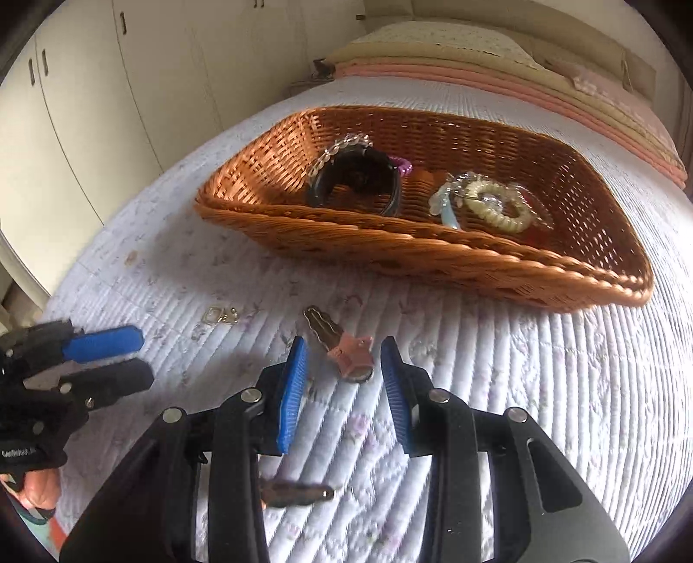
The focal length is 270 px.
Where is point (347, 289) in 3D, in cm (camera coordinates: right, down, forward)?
(0.2, 0.4, 16.4)

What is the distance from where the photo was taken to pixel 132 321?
163 mm

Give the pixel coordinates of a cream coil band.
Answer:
(494, 204)

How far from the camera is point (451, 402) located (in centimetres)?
7.2

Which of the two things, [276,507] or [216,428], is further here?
[276,507]

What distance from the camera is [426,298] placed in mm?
155

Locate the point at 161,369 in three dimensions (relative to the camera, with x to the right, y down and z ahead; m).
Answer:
(-0.119, 0.056, 0.137)

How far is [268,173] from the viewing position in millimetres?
197

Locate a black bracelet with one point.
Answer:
[355, 180]

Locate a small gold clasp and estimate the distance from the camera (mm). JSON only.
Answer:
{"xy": [221, 315], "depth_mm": 161}

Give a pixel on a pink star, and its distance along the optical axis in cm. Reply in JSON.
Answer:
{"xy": [347, 351], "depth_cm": 12.6}

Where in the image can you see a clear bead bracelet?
[342, 145]

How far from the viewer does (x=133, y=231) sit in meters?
0.248

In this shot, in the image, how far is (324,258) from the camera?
0.175m

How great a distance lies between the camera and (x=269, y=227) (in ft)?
0.395

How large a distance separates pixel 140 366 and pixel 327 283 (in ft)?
0.396

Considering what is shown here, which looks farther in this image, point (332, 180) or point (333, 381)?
point (332, 180)

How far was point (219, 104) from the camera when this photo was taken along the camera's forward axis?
1011mm

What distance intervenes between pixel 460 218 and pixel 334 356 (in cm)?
12.2

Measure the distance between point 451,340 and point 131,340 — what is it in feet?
0.629

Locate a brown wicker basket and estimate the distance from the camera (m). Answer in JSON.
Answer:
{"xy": [433, 256], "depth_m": 0.099}

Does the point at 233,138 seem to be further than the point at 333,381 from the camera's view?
Yes

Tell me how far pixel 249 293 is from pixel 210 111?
51.53 inches
